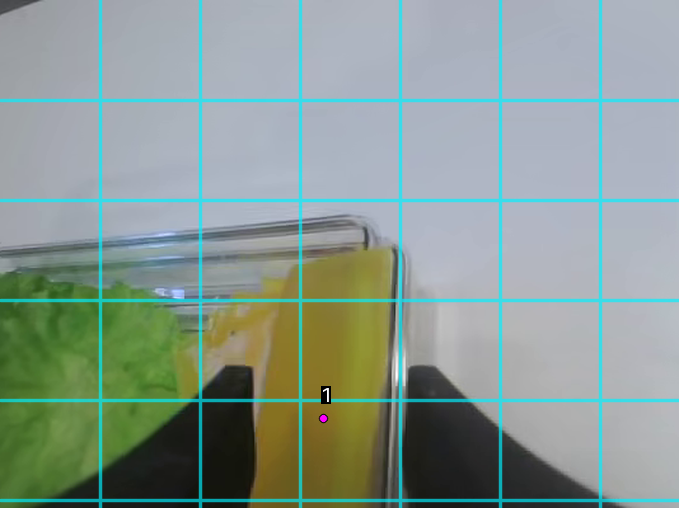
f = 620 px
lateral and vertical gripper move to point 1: 0.1 cm to the left, then 2.9 cm down
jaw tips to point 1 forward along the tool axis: 4.2 cm
